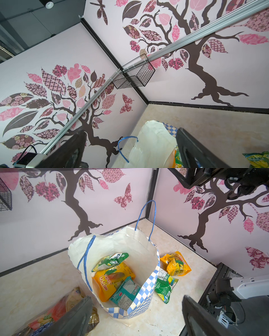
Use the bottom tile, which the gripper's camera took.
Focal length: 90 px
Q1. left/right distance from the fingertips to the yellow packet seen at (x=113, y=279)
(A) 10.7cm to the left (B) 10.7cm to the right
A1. (A)

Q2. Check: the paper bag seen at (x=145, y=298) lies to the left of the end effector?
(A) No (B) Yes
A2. (A)

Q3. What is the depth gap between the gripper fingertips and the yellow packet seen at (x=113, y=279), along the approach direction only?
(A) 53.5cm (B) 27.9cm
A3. (B)

